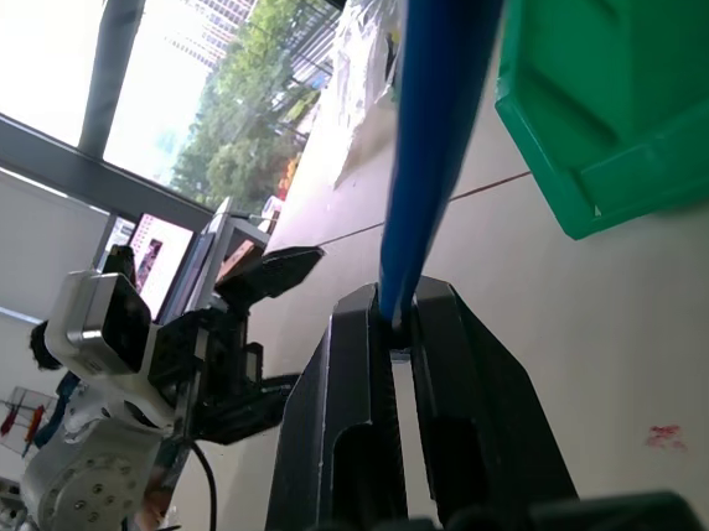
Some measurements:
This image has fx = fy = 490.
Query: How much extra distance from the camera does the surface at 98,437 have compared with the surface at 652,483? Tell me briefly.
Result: About 121 mm.
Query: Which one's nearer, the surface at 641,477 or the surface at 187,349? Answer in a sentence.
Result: I'd say the surface at 641,477.
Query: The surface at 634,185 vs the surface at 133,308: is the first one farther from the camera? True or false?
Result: false
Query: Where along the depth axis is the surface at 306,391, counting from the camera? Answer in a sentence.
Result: It's roughly 72 mm from the lens.
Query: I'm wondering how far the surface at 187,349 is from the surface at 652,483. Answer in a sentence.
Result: It comes to 211 mm.
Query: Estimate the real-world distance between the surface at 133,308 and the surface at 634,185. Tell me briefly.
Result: 232 mm
